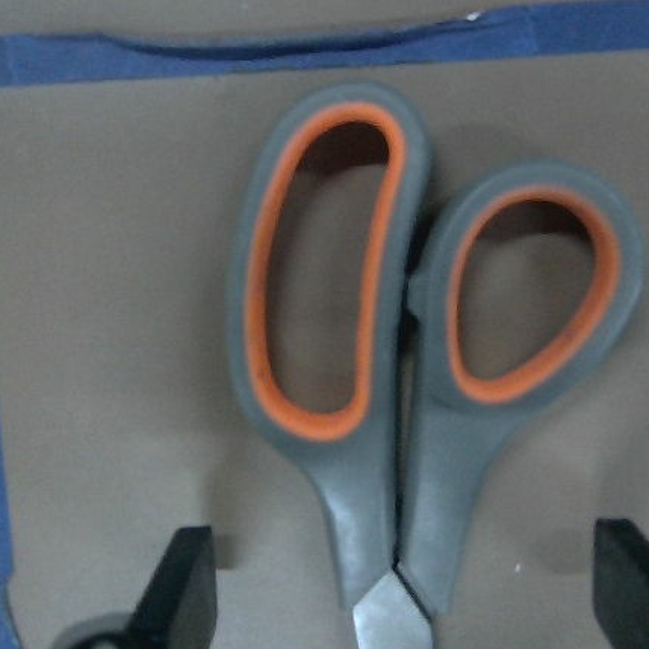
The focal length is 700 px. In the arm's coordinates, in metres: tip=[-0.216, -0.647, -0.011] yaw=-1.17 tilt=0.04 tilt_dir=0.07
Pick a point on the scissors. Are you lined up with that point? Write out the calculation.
Scissors: pixel (397, 549)
Where the gripper would land: (400, 544)
Gap right in the image ≈ -0.002 m
Gap up in the image ≈ 0.006 m
Image right, in the arm's axes = (cos(yaw), sin(yaw)) = (cos(-1.17), sin(-1.17)) = (0.390, -0.921)
Image up, in the arm's axes = (-sin(yaw), cos(yaw)) = (0.921, 0.390)
Move = gap right × image right + gap up × image up = -0.002 × (0.390, -0.921) + 0.006 × (0.921, 0.390) = (0.005, 0.004) m
New position = tip + move = (-0.216, -0.647) + (0.005, 0.004) = (-0.211, -0.643) m
Length of the move = √(0.005² + 0.004²) = 0.006 m
Lined up (within 0.02 m)? 0.006 < 0.02, so yes
